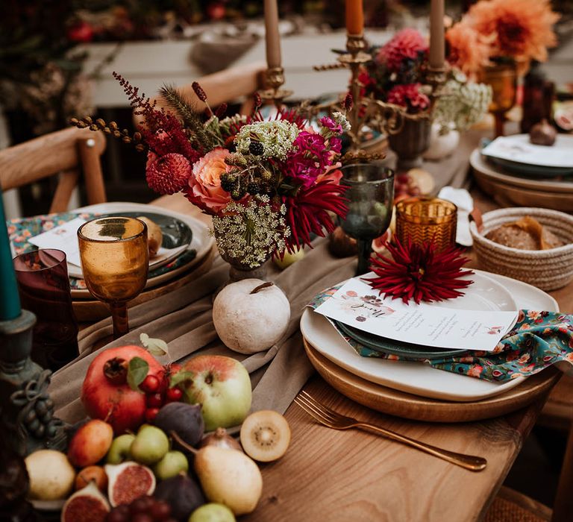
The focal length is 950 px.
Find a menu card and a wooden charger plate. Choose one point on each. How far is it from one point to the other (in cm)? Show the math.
Menu card: at (416, 319), depth: about 119.7 cm
Wooden charger plate: at (430, 405), depth: about 106.9 cm
Offset across the image: about 8.8 cm
Depth offset = 119.7 - 106.9 = 12.8 cm
Straight-line distance = sqrt(offset across the image^2 + depth offset^2) = sqrt(8.8^2 + 12.8^2) = 15.5 cm
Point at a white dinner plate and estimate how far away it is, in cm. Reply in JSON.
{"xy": [419, 370], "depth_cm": 112.4}
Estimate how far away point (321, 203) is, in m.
1.202
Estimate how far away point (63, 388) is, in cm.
114.9
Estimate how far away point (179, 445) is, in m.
0.986
